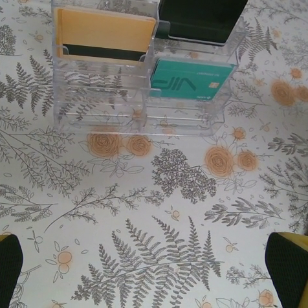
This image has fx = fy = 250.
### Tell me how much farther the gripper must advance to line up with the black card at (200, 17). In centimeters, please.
About 22.9 cm.

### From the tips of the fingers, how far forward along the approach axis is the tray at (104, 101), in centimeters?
About 23.7 cm.

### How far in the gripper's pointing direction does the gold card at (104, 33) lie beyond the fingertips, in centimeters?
About 19.9 cm.

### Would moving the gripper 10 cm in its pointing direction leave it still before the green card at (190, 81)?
Yes.

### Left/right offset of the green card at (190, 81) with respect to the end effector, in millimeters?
57 mm right.

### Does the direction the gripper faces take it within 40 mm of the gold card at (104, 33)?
No.

